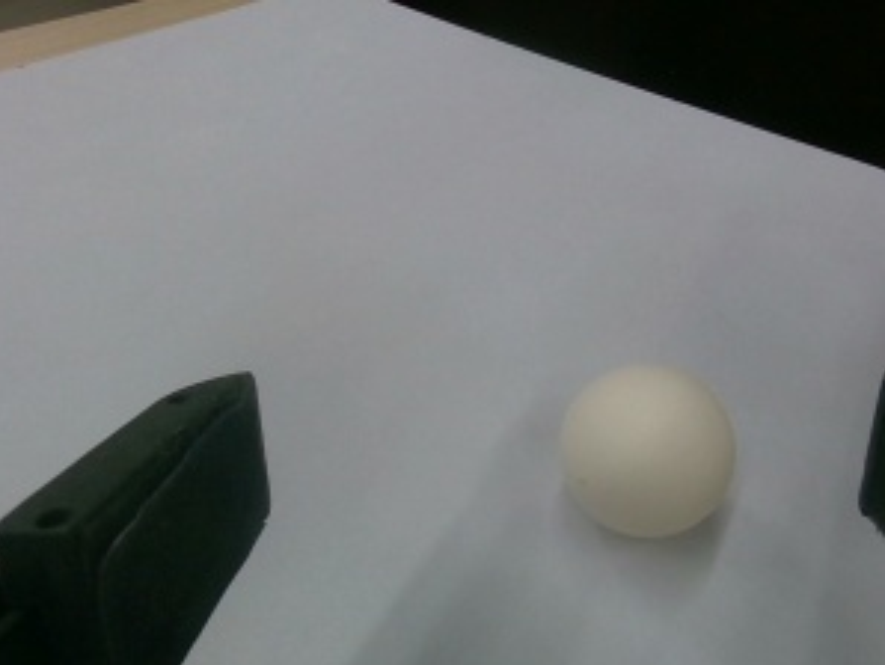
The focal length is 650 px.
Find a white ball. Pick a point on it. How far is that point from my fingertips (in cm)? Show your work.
Where the fingertips would meet: pixel (554, 399), depth ≈ 11.4 cm
White ball: pixel (645, 434), depth ≈ 13.6 cm
Ahead = object depth − fingertip depth = 13.6 − 11.4 = 2.2 cm
Right of the fingertips ≈ 2.1 cm
Down from the fingertips ≈ 0.9 cm
Total distance = √(ahead² + right² + down²) = √(2.2² + 2.1² + 0.9²) = 3.2 cm
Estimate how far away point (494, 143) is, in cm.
28.5
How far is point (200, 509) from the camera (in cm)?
7.0
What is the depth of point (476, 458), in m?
0.17
